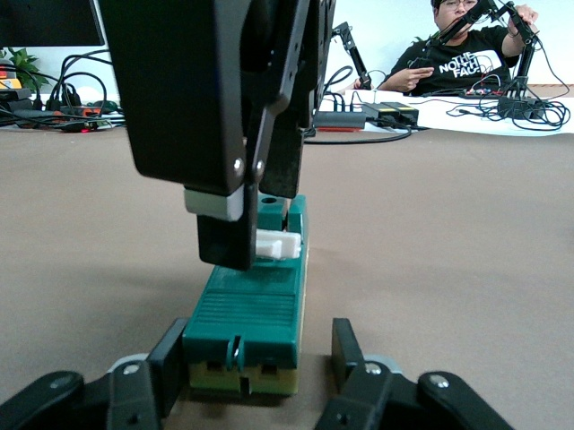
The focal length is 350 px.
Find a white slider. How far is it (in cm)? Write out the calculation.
Location: (278, 245)
Edges: (277, 259), (279, 231)
Apparent span = sqrt((279 - 277)^2 + (259 - 231)^2) = 28 px
Actual span: about 1.2 cm
Distance = focal length * actual span / apparent span = 350 * 1.2 / 28 = 15.0 cm
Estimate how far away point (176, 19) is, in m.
0.084
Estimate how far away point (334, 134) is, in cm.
58.5
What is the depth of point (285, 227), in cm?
18.7
